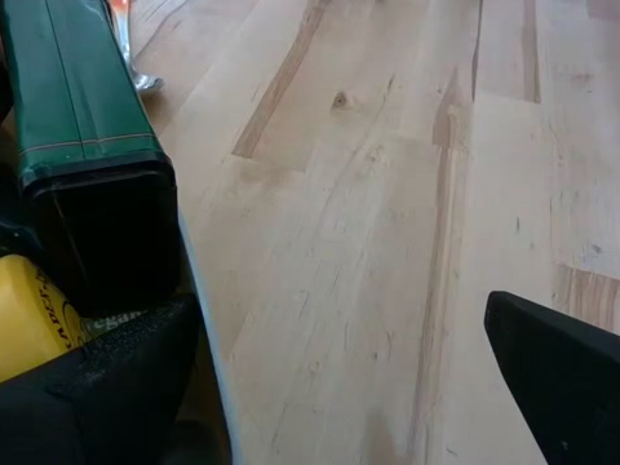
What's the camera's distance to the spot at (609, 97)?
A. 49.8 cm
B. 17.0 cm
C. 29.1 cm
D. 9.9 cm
C.
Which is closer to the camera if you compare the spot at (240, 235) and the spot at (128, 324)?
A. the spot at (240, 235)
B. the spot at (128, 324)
B.
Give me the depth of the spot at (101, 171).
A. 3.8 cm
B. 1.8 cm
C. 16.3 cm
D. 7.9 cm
D.
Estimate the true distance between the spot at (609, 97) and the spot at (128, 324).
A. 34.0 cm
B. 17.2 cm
A.
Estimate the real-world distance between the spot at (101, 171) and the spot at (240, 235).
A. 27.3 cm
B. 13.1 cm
B.
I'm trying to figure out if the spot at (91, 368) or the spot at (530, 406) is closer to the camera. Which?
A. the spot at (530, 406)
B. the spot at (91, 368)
B.
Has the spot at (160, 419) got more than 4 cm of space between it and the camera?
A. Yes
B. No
A.
